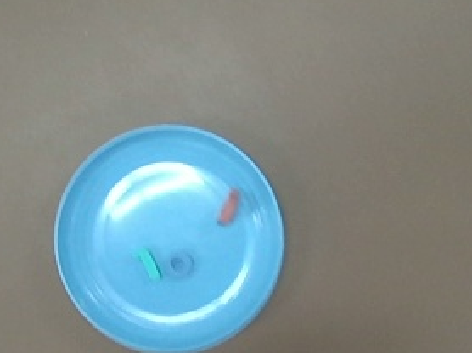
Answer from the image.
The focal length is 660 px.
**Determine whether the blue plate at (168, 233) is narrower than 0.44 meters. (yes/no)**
yes

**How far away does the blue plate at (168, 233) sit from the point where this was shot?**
about 58.5 centimeters

